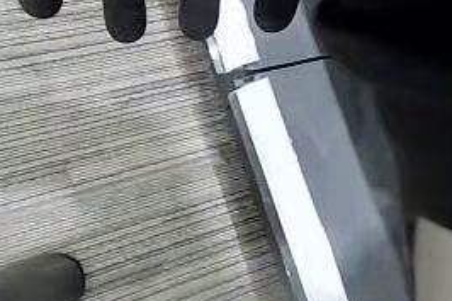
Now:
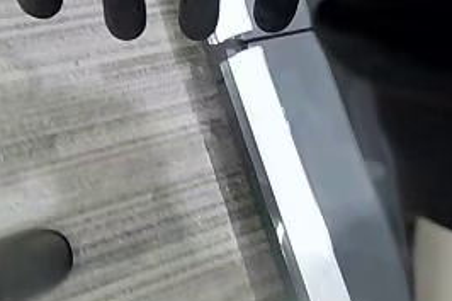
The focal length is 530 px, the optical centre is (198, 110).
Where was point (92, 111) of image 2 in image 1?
[105, 136]
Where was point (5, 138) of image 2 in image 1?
[21, 164]
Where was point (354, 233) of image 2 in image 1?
[360, 260]
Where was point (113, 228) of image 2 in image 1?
[124, 252]
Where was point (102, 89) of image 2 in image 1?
[113, 114]
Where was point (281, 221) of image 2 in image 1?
[286, 244]
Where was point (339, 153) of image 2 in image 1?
[346, 183]
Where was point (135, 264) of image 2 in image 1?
[146, 287]
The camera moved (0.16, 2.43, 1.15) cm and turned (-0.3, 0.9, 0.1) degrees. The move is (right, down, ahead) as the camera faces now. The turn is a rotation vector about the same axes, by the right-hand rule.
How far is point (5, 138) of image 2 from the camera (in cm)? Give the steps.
Same point in image 1: (21, 164)
Lens distortion: small
Without the rotation = (21, 164) rotated by (0.3, -0.9, -0.1) degrees = (12, 162)
Parallax in y = 162 - 138 = 24 px
Pixels from centre = 162 - 110 = 52 px
Depth = (focal length * move down - pixels from centre * move ahead) / parallax = (530 * 2.43 - 52 * 1.15) / 24 = (1287.9 - 59.8) / 24 = 1228.1 / 24 = 51.2 cm
